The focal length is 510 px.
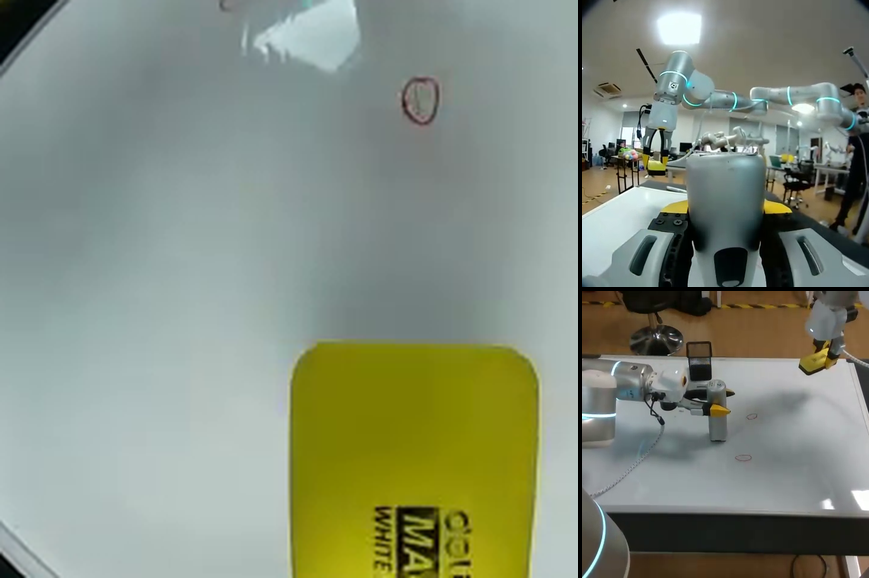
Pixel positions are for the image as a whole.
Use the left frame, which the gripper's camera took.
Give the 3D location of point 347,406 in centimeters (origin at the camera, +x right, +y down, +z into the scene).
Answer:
(1.1, 2.1, 9.2)

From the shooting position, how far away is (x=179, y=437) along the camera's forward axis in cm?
24.6

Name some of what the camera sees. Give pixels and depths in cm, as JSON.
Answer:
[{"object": "eraser", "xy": [416, 550], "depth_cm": 8.2}]

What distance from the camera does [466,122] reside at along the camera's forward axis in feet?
0.856

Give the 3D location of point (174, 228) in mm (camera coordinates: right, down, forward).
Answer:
(-63, -34, 275)

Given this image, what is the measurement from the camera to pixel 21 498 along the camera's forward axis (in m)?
0.256

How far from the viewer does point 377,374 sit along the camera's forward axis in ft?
0.305

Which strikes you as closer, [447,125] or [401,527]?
[401,527]

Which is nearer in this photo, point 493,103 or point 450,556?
point 450,556

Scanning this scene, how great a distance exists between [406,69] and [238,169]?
4.36 inches

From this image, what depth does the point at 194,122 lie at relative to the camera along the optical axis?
0.953 ft

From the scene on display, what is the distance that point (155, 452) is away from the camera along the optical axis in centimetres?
24.7

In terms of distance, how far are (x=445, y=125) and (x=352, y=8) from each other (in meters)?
0.108

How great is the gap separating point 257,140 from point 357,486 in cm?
22.8

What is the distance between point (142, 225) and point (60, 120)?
0.118 m

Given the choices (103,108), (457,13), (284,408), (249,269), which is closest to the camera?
(284,408)

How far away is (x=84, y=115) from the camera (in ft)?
1.019

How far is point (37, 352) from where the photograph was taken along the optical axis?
10.80 inches
